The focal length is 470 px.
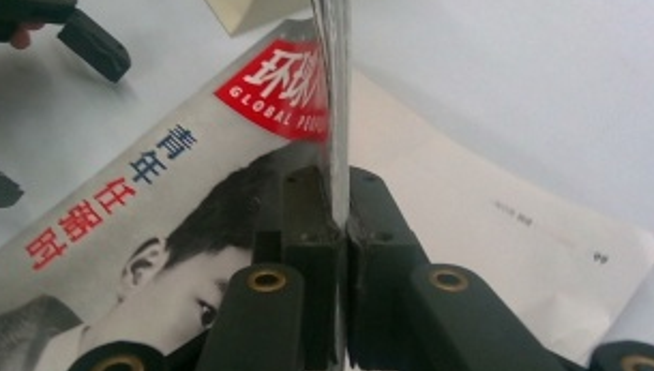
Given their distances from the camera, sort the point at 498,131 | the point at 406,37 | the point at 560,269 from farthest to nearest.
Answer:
1. the point at 406,37
2. the point at 498,131
3. the point at 560,269

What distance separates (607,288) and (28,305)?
24.4 cm

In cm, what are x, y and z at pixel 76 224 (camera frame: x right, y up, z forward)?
(-12.2, -1.9, 21.7)

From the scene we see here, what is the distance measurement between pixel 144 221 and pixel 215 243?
3.8 centimetres

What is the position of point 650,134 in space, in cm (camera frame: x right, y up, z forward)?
(15.8, 2.5, 24.1)

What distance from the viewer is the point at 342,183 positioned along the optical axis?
0.288 ft

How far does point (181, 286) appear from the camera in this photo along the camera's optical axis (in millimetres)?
198

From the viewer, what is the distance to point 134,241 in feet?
0.69

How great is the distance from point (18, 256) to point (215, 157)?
0.10 meters

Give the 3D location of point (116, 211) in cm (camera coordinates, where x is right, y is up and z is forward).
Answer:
(-10.3, -1.3, 22.0)

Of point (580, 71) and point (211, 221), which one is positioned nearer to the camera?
point (211, 221)

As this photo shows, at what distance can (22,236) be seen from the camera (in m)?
0.21

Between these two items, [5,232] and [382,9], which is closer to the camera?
[5,232]

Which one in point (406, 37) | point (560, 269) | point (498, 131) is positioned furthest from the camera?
point (406, 37)

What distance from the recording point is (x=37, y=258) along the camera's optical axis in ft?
0.68

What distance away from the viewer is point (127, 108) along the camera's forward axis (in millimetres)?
261

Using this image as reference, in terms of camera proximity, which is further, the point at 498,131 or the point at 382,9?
the point at 382,9

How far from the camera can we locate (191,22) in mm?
303

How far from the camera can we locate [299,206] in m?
0.09

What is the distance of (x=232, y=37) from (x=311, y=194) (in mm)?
224

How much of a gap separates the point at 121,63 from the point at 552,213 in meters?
0.23

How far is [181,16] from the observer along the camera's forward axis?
307 millimetres

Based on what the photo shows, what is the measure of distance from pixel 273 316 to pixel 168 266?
0.15m
